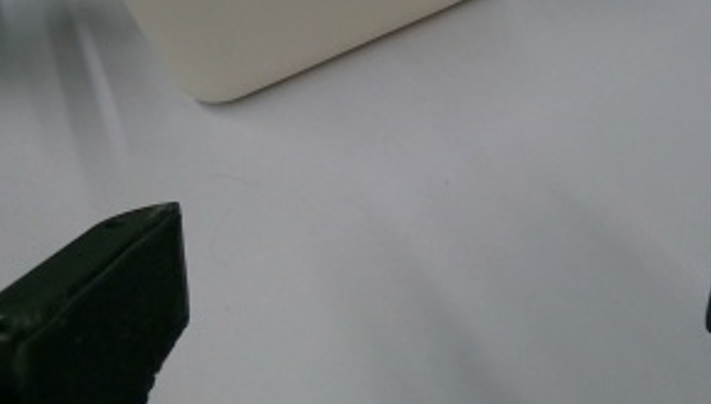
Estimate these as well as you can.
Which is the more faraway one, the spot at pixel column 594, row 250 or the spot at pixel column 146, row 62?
The spot at pixel column 146, row 62
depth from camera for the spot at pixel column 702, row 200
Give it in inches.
About 9.8 inches
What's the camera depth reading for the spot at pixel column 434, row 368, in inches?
About 8.9 inches
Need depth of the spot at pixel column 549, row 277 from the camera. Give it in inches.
About 9.4 inches
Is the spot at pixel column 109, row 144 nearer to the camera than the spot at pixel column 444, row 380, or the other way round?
The spot at pixel column 444, row 380
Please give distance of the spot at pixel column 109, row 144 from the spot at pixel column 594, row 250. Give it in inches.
About 11.3 inches
